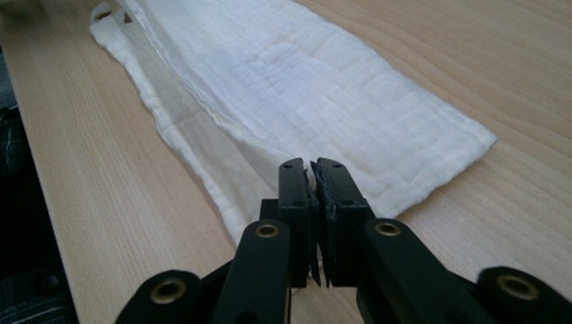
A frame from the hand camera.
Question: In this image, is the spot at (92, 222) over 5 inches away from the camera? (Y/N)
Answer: Y

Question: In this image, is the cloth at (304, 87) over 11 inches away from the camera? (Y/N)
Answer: N

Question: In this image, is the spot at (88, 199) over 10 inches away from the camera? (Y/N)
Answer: N

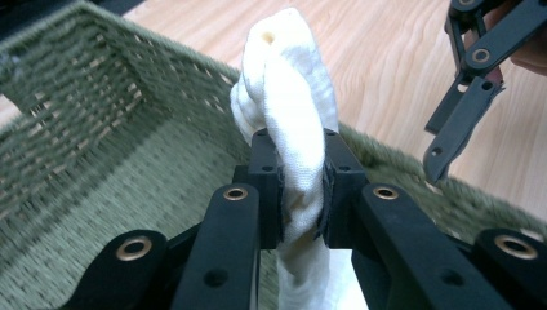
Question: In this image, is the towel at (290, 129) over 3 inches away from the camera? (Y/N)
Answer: Y

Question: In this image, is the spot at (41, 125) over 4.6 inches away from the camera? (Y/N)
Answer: Y

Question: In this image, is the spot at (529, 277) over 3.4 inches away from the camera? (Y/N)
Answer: N

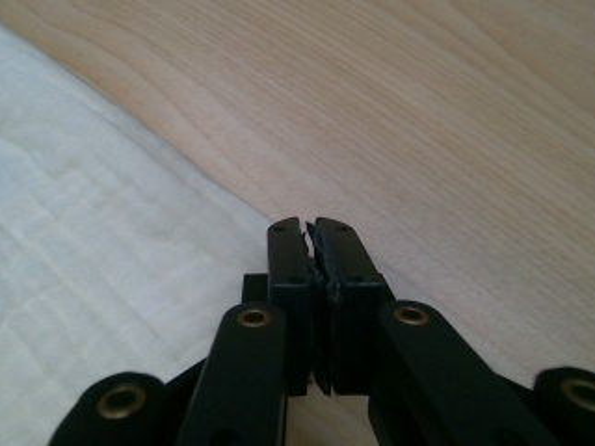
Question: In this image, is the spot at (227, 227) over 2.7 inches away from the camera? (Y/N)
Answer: Y

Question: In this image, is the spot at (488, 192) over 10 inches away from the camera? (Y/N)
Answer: N

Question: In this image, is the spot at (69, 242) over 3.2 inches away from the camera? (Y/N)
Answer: Y

